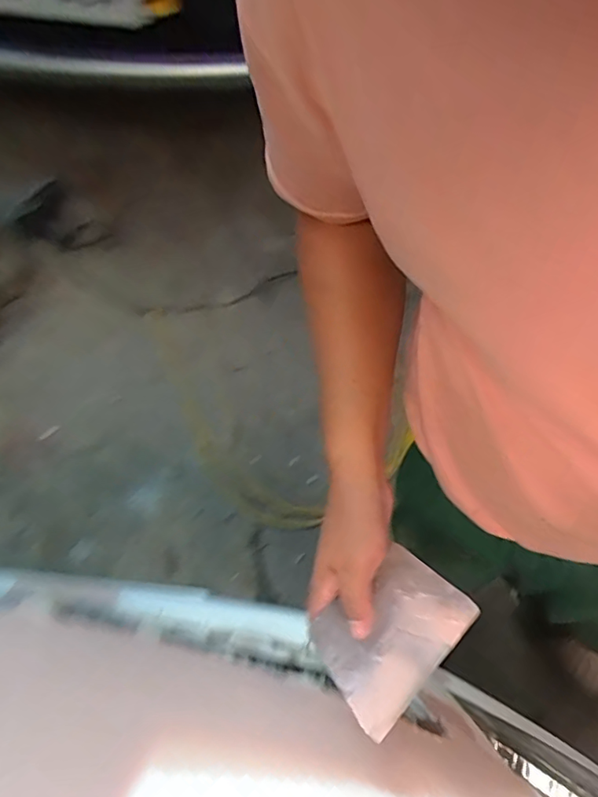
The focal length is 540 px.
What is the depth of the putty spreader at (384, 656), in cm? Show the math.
Endpoints: (463, 593), (360, 727)
True span ~ 14.0 cm
Apparent span = sqrt((463 - 360)**2 + (727 - 593)**2) = 169 px
Depth = focal length * true span / apparent span = 540 * 14.0 / 169 = 44.7 cm
